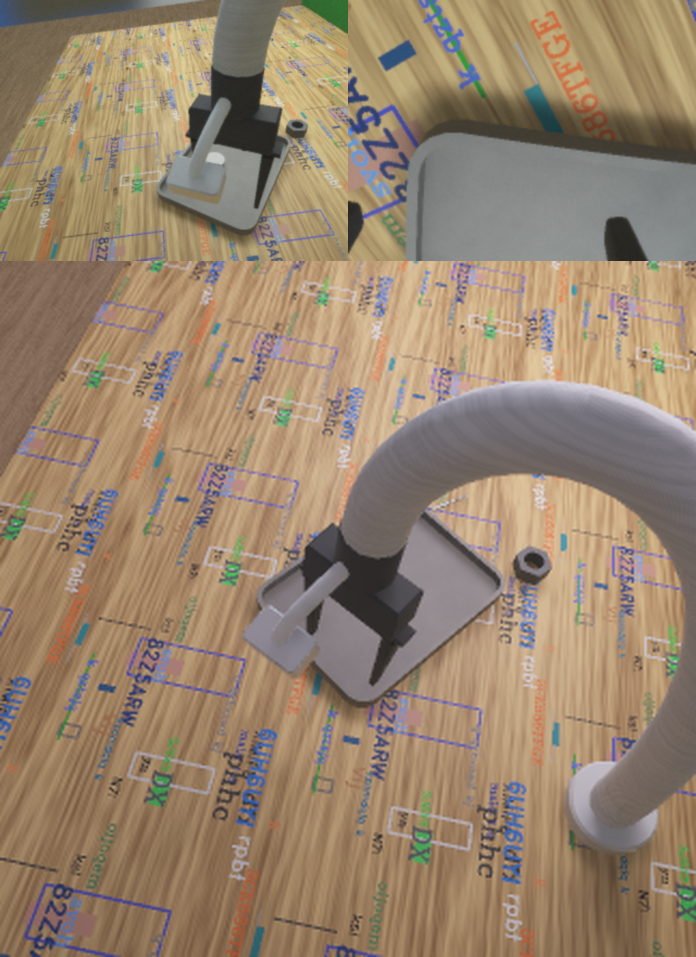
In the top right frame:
At what distance from the camera does the tray at (546, 242) appear? -> roughly 218 mm
How far does pixel (428, 45) lie from the point of view of this shot? -> roughly 183 mm
How far off is pixel (416, 233) from the tray at (546, 242)? -> roughly 67 mm
Quick one: depth of pixel (546, 42)? -> roughly 182 mm
Give me the range from the camera to pixel (695, 114). -> roughly 193 mm
please estimate depth for pixel (416, 233) -> roughly 202 mm
